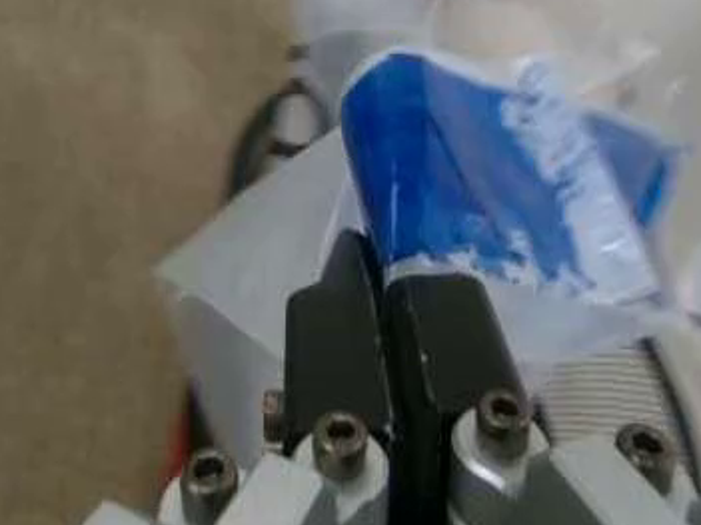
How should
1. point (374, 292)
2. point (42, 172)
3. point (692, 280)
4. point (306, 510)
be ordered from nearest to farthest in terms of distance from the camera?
point (306, 510) → point (374, 292) → point (692, 280) → point (42, 172)

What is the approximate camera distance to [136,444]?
0.475 meters

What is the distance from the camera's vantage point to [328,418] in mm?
87

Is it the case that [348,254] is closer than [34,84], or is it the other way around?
[348,254]

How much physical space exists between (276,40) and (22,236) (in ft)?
1.747

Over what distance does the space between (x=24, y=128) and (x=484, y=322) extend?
0.602 metres

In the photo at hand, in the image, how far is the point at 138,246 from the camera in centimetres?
58.8

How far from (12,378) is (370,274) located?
41.4 centimetres

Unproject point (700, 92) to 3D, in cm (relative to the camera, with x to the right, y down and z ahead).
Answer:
(30.4, -11.1, 58.5)

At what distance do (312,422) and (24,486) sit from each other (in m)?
0.396

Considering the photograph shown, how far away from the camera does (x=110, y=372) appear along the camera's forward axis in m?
0.498

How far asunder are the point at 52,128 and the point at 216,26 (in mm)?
338

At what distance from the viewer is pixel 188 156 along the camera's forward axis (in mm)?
703

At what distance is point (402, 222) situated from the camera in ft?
0.425

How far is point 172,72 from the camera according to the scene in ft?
2.572

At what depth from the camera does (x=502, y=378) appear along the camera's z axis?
0.099 metres

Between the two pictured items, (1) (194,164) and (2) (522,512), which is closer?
(2) (522,512)

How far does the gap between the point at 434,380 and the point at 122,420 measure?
432mm

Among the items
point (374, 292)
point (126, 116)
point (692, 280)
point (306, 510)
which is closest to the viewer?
point (306, 510)

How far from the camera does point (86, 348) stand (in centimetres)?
49.8

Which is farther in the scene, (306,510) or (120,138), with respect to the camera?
(120,138)

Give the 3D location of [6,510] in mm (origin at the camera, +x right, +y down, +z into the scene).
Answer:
(-221, 119, 398)

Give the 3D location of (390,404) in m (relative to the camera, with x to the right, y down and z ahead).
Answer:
(0.006, 0.016, 0.096)
